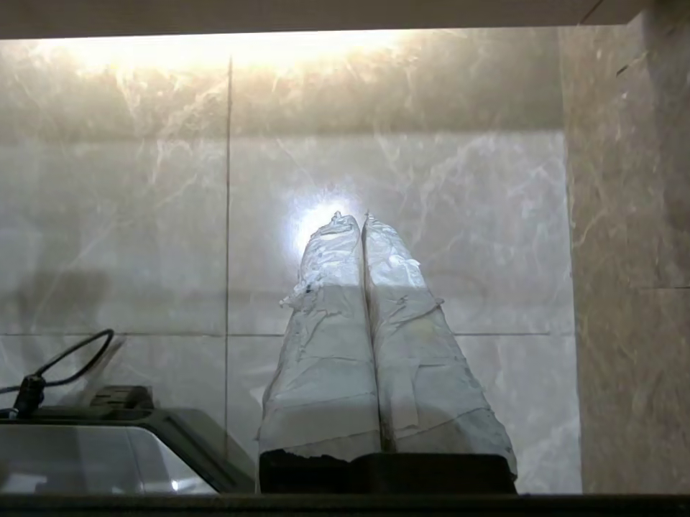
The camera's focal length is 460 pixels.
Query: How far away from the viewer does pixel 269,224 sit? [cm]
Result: roughly 76.9 cm
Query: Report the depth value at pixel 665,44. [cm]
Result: roughly 54.8 cm
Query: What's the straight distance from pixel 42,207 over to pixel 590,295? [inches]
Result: roughly 35.7 in
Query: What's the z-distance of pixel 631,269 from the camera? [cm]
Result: roughly 62.5 cm
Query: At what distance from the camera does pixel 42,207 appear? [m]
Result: roughly 0.763 m
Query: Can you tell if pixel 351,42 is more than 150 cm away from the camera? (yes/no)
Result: no
